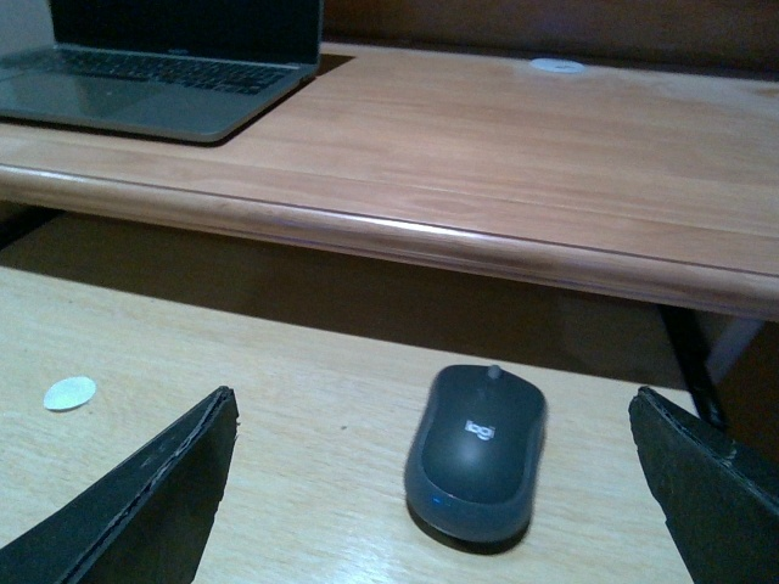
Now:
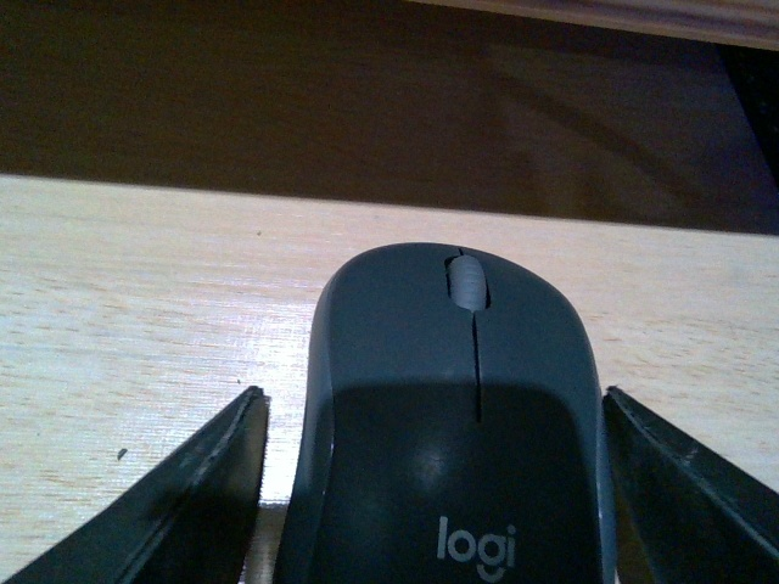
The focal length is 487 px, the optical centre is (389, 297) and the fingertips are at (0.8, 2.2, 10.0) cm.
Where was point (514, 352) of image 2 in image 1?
[507, 389]
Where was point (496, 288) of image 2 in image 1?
[500, 376]
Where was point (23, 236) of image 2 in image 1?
[311, 349]
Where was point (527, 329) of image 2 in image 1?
[514, 386]
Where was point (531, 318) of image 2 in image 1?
[516, 384]
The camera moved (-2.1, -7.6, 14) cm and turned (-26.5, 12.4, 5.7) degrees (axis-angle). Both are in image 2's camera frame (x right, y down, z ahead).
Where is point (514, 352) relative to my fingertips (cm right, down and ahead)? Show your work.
Same point in image 1: (507, 389)
Lens distortion: small
With the camera's turn undone = (507, 389) rotated by (26.5, -12.4, -5.7) degrees = (396, 152)
Disparity in y = 152 − 352 = -200 px
Pixels from centre = 152 − 297 = -145 px
Depth = (focal length × move down − pixels from centre × move ahead) ÷ disparity = (487 × (-7.6) − (-145) × 14) ÷ (-200) = (-3701.2 − (-2030)) ÷ (-200) = -1671.2 ÷ (-200) = 8.4 cm
Right of the camera = (x − centre x) × depth ÷ focal length = (514 − 389) × 8.4 ÷ 487 = 2.2 cm
Down from the camera = (y − centre y) × depth ÷ focal length = (352 − 297) × 8.4 ÷ 487 = 0.9 cm
From the fingertips = (right, down, depth) − fingertips = (2.2, 0.9, 8.4) − (0.8, 2.2, 10.0) = (1.4, -1.3, -1.6) cm
If I closed now, would that point be between the fingertips? no
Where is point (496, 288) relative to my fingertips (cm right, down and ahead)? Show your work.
Same point in image 1: (500, 376)
Lens distortion: small
With the camera's turn undone = (500, 376) rotated by (26.5, -12.4, -5.7) degrees = (389, 139)
Disparity in y = 139 − 288 = -149 px
Pixels from centre = 139 − 297 = -158 px
Depth = (focal length × move down − pixels from centre × move ahead) ÷ disparity = (487 × (-7.6) − (-158) × 14) ÷ (-149) = (-3701.2 − (-2212)) ÷ (-149) = -1489.2 ÷ (-149) = 10.0 cm
Right of the camera = (x − centre x) × depth ÷ focal length = (496 − 389) × 10.0 ÷ 487 = 2.2 cm
Down from the camera = (y − centre y) × depth ÷ focal length = (288 − 297) × 10.0 ÷ 487 = -0.2 cm
From the fingertips = (right, down, depth) − fingertips = (2.2, -0.2, 10.0) − (0.8, 2.2, 10.0) = (1.4, -2.4, 0.0) cm
If I closed now, would that point be between the fingertips? no
